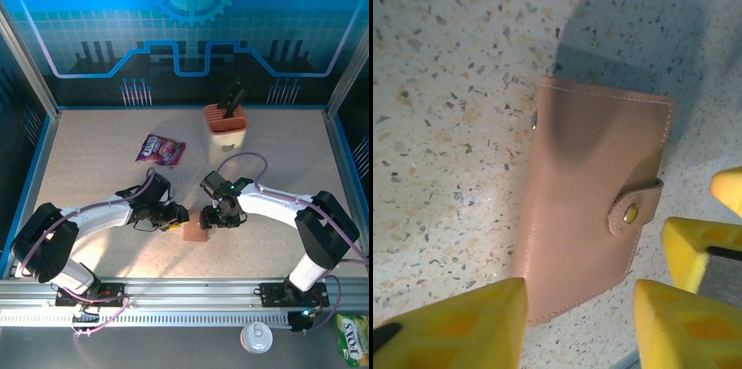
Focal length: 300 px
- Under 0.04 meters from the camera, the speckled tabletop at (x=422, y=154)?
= No.
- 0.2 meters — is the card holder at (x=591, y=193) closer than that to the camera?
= Yes.
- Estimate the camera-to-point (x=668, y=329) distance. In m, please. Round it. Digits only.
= 0.06
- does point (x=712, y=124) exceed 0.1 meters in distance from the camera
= Yes.
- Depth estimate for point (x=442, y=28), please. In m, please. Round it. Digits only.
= 0.09
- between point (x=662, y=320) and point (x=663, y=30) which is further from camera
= point (x=663, y=30)
